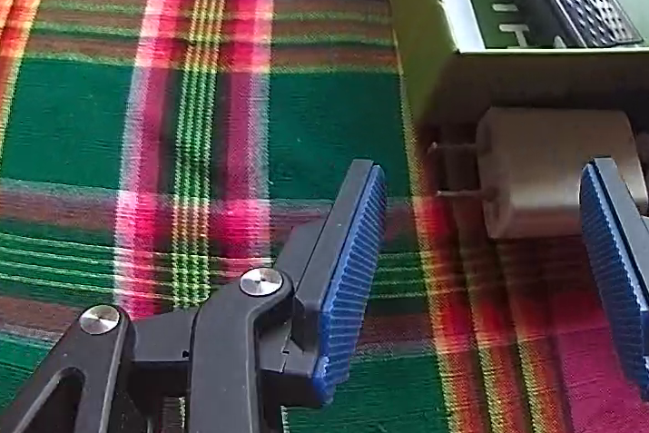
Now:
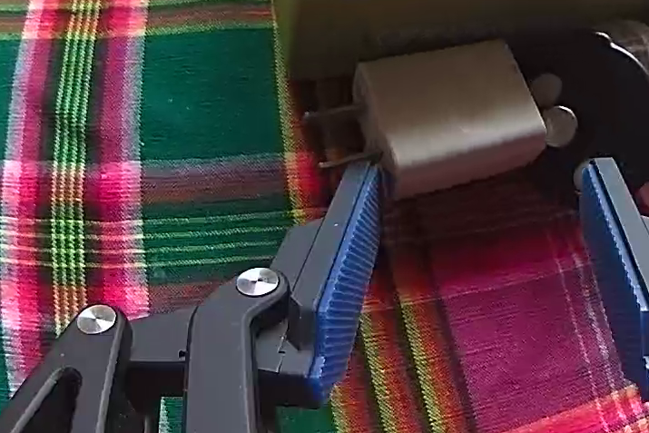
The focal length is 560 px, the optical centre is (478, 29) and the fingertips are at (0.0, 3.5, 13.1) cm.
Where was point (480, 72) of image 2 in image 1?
[599, 129]
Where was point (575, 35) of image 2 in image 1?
out of view
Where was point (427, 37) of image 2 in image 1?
[553, 94]
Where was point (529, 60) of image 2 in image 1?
[637, 118]
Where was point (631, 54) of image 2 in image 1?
out of view
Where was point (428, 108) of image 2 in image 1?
[555, 162]
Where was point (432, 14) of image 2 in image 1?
[560, 74]
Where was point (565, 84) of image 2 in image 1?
out of view
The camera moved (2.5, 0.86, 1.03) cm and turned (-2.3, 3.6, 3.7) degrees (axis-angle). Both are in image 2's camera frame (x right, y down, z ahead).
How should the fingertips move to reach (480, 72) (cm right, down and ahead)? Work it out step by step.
Match in image 1: (599, 129)
Lens distortion: small
Corrected for the turn = (599, 129) rotated by (2.3, -3.6, -3.7) degrees = (567, 98)
Disparity in x = 567 - 480 = 87 px
Pixels from centre = 567 - 478 = 89 px
Depth = (focal length * move right - pixels from centre * move ahead) / disparity = (560 * 2.5 - 89 * 1.03) / 87 = (1400 - 91.67) / 87 = 1308.33 / 87 = 15.0 cm
Right of the camera = (x - centre x) * depth / focal length = (480 - 478) * 15.0 / 560 = 0.1 cm
Down from the camera = (y - centre y) * depth / focal length = (72 - 29) * 15.0 / 560 = 1.2 cm
Offset = (right, down, depth) - fingertips = (0.1, 1.2, 15.0) - (0.0, 3.5, 13.1) = (0.1, -2.3, 1.9) cm
Is that point where the fingertips would close? no
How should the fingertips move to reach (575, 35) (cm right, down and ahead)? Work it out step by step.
Match in image 1: out of view, so can't triangulate
Depth by eye ~ 14.9 cm
Right of the camera = (x - centre x) * depth / focal length = (575 - 478) * 14.9 / 560 = 2.6 cm
Down from the camera = (y - centre y) * depth / focal length = (35 - 29) * 14.9 / 560 = 0.2 cm
Offset = (right, down, depth) - fingertips = (2.6, 0.2, 14.9) - (0.0, 3.5, 13.1) = (2.6, -3.3, 1.8) cm
Is that point where the fingertips would close? no
